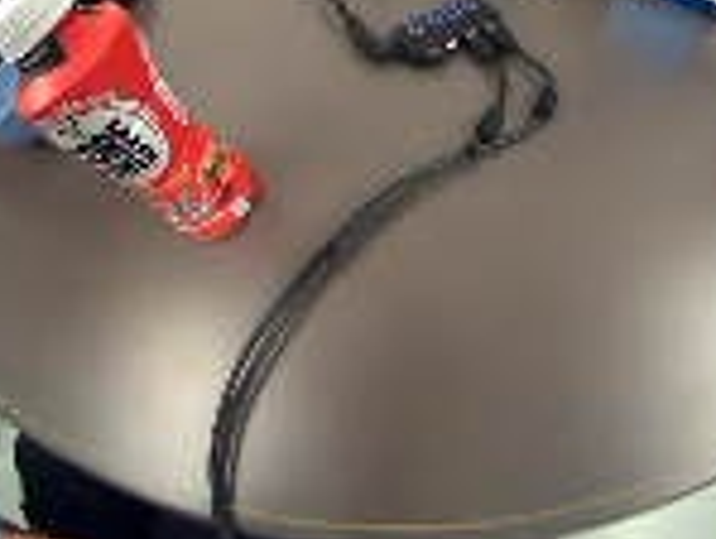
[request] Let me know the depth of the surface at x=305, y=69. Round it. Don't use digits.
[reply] Twenty-eight centimetres
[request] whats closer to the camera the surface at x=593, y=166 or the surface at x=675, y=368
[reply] The surface at x=675, y=368
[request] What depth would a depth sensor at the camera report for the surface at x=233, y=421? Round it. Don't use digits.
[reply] Twenty-three centimetres
